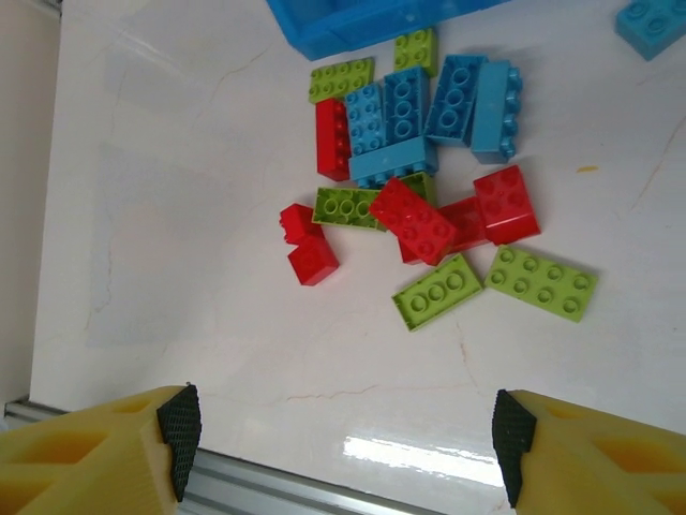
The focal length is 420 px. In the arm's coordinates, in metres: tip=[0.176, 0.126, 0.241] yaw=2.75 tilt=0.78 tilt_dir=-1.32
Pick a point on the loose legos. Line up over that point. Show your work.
Loose legos: pixel (412, 172)
Going straight down, the gripper lands at: (516, 343)
Offset right in the picture ~ -0.066 m
Offset up in the picture ~ 0.129 m
Picture right, in the arm's axes = (cos(yaw), sin(yaw)) = (cos(2.75), sin(2.75)) = (-0.924, 0.382)
Picture up, in the arm's axes = (-sin(yaw), cos(yaw)) = (-0.382, -0.924)
Move = offset right * picture right + offset up * picture up = -0.066 * (-0.924, 0.382) + 0.129 * (-0.382, -0.924) = (0.012, -0.144) m
Target = tip + move = (0.176, 0.126) + (0.012, -0.144) = (0.188, -0.018) m
Length of the move = sqrt(0.012**2 + (-0.144)**2) = 0.144 m
Lined up to begin with (within 0.02 m)? 0.144 >= 0.02, so no
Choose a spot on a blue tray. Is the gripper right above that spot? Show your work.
Blue tray: pixel (355, 20)
Going straight down, the gripper lands at: (516, 343)
Offset right in the picture ~ -0.096 m
Offset up in the picture ~ 0.245 m
Picture right, in the arm's axes = (cos(yaw), sin(yaw)) = (cos(2.75), sin(2.75)) = (-0.924, 0.382)
Picture up, in the arm's axes = (-sin(yaw), cos(yaw)) = (-0.382, -0.924)
Move = offset right * picture right + offset up * picture up = -0.096 * (-0.924, 0.382) + 0.245 * (-0.382, -0.924) = (-0.005, -0.263) m
Target = tip + move = (0.176, 0.126) + (-0.005, -0.263) = (0.171, -0.137) m
Length of the move = sqrt((-0.005)**2 + (-0.263)**2) = 0.263 m
Lined up (within 0.02 m)? 0.263 >= 0.02, so no
